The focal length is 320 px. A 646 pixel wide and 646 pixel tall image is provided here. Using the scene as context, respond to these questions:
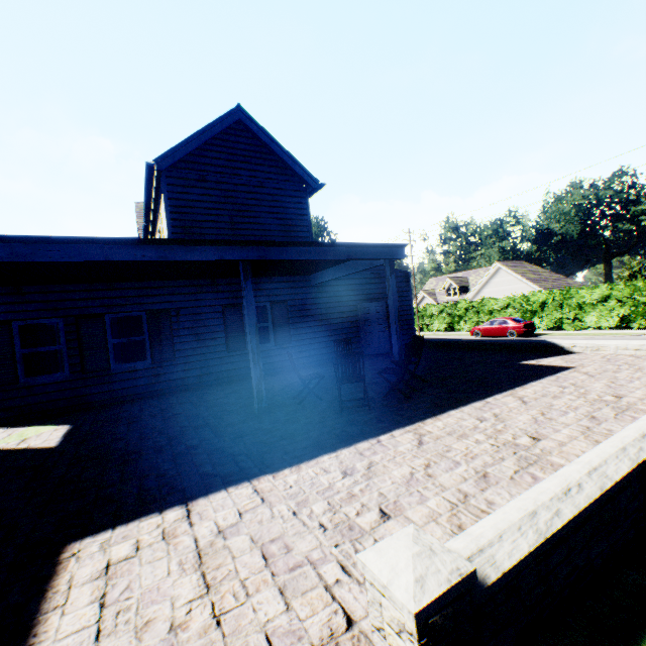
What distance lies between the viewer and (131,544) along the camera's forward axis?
9.50ft

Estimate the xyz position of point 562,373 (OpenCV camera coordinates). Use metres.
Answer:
(5.36, 1.14, 7.22)

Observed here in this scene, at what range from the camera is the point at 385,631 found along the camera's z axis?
1.73m

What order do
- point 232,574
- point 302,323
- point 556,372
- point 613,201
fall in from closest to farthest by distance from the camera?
point 232,574 → point 556,372 → point 302,323 → point 613,201

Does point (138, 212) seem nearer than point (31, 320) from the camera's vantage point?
No

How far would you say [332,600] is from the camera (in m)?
2.11

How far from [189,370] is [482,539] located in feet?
32.6

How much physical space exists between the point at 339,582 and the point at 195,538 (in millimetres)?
1416

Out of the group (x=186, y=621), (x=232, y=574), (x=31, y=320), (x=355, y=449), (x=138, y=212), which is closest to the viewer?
(x=186, y=621)

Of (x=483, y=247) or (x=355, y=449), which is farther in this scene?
(x=483, y=247)

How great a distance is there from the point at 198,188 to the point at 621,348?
1333cm

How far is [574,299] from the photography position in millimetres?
25219

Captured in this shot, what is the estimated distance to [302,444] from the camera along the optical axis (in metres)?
4.78

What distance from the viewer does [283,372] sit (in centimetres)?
1145

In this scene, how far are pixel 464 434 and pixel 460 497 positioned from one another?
1.58 metres

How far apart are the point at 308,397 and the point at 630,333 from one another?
2427cm

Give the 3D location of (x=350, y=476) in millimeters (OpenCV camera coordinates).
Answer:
(317, 1756, 3686)

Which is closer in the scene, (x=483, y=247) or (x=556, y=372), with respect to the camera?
(x=556, y=372)

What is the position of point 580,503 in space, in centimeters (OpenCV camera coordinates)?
(190, 133, 238)

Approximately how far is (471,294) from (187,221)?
41664mm

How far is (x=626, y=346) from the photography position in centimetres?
849

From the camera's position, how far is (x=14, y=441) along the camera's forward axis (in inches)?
256

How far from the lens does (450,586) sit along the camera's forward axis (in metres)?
1.59
